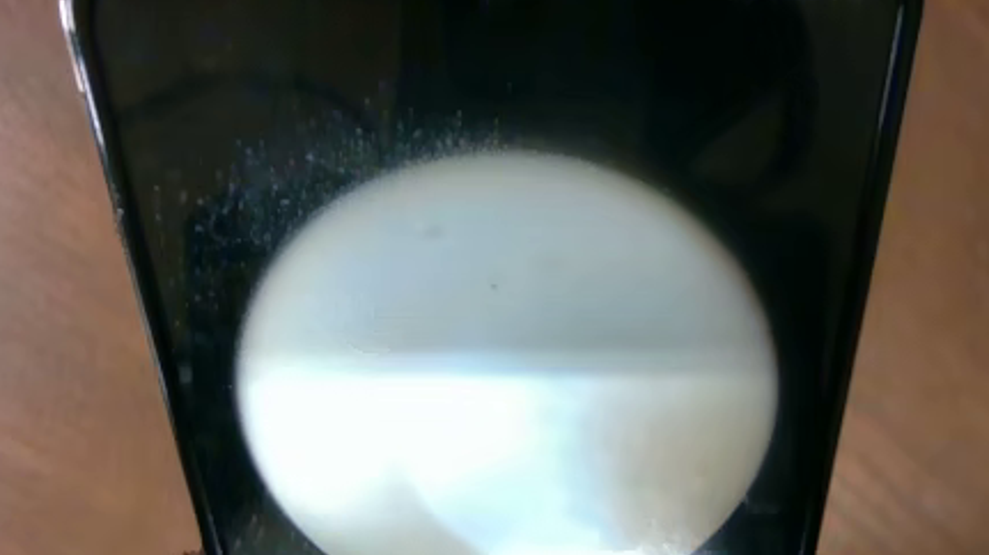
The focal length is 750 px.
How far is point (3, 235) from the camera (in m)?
0.259
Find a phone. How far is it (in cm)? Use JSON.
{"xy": [308, 60], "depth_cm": 6.5}
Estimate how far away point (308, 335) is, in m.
0.074
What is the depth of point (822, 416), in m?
0.079
